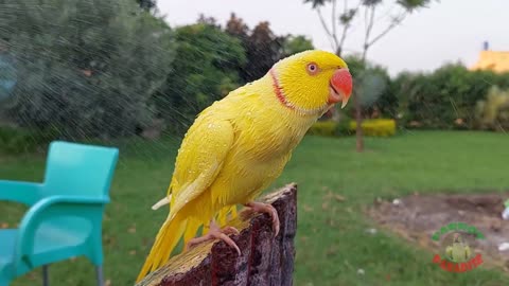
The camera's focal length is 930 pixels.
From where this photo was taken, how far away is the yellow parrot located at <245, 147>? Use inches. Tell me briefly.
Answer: In this image, the depth of the yellow parrot located at <245, 147> is roughly 28.1 in.
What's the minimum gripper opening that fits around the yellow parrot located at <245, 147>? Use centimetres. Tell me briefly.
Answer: The yellow parrot located at <245, 147> is roughly 7.7 cm across.
